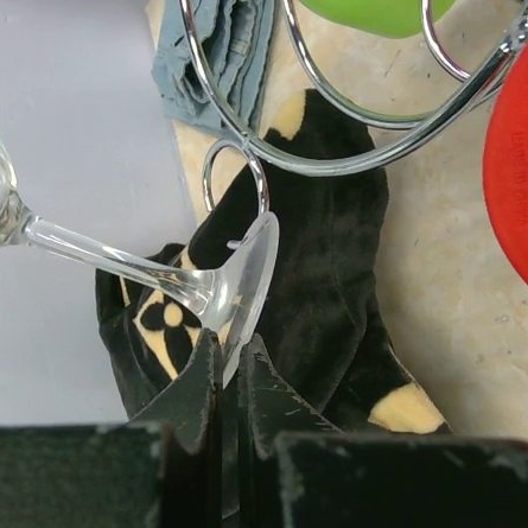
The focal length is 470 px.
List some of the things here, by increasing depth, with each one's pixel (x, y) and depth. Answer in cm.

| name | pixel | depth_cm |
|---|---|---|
| black patterned cloth | [322, 328] | 32.7 |
| blue gray cloth | [235, 36] | 51.8 |

